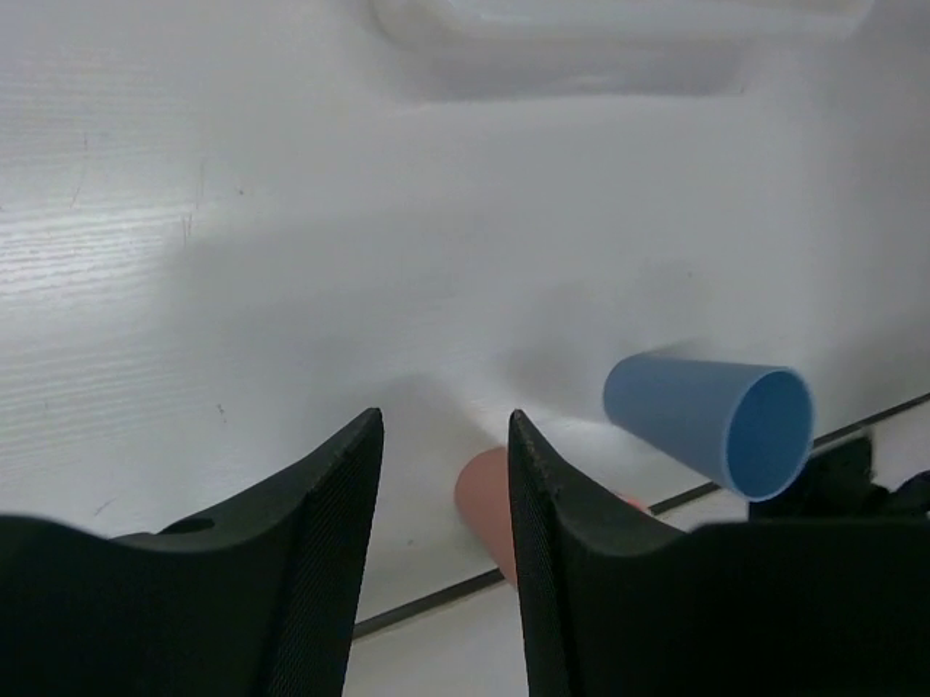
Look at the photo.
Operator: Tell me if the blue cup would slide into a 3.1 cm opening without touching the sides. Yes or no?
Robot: no
